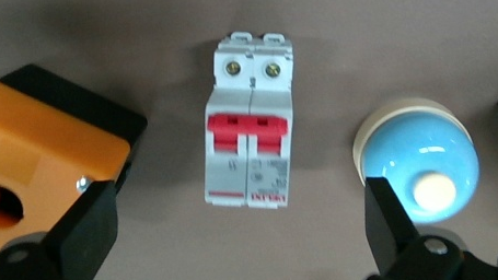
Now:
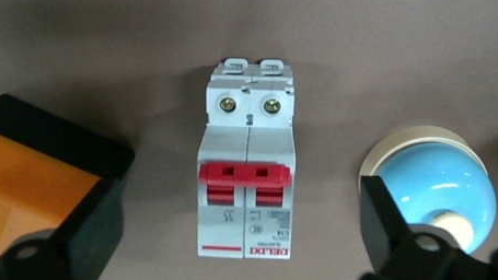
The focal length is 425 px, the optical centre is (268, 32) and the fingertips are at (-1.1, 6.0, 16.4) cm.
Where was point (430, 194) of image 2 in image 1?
[418, 157]
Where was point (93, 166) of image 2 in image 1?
[112, 127]
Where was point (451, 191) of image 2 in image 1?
[437, 155]
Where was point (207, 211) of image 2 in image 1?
[213, 160]
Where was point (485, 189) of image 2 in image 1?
[469, 155]
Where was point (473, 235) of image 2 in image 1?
[456, 195]
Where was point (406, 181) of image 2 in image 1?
[395, 144]
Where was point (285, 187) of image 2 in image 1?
[283, 136]
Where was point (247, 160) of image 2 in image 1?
[249, 112]
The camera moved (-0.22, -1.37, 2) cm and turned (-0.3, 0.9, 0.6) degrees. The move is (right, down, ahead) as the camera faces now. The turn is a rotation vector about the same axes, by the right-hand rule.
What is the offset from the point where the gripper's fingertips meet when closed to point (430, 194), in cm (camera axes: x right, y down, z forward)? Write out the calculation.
Match in image 1: (418, 157)
Lens distortion: small
Corrected for the turn = (418, 157) rotated by (0.3, -0.9, -0.6) degrees = (412, 152)
Shift in y = 152 − 194 = -42 px
Pixels from centre = 152 − 32 = 120 px
Depth = (focal length × move down − pixels from centre × move ahead) / shift = (425 × (-1.37) − 120 × 2) / (-42) = (-582.25 − 240) / (-42) = -822.25 / (-42) = 19.6 cm
Right of the camera = (x − centre x) × depth / focal length = (430 − 268) × 19.6 / 425 = 7.5 cm
Down from the camera = (y − centre y) × depth / focal length = (194 − 32) × 19.6 / 425 = 7.5 cm
From the fingertips = (right, down, depth) − fingertips = (7.5, 7.5, 19.6) − (-1.1, 6.0, 16.4) = (8.6, 1.5, 3.2) cm
Between the fingers? no
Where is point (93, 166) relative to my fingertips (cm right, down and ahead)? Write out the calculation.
Match in image 1: (112, 127)
Lens distortion: small
Corrected for the turn = (112, 127) rotated by (0.3, -0.9, -0.6) degrees = (106, 127)
Shift in y = 127 − 166 = -39 px
Pixels from centre = 127 − 32 = 95 px
Depth = (focal length × move down − pixels from centre × move ahead) / shift = (425 × (-1.37) − 95 × 2) / (-39) = (-582.25 − 190) / (-39) = -772.25 / (-39) = 19.8 cm
Right of the camera = (x − centre x) × depth / focal length = (93 − 268) × 19.8 / 425 = -8.2 cm
Down from the camera = (y − centre y) × depth / focal length = (166 − 32) × 19.8 / 425 = 6.2 cm
From the fingertips = (right, down, depth) − fingertips = (-8.2, 6.2, 19.8) − (-1.1, 6.0, 16.4) = (-7.1, 0.2, 3.4) cm
Between the fingers? no
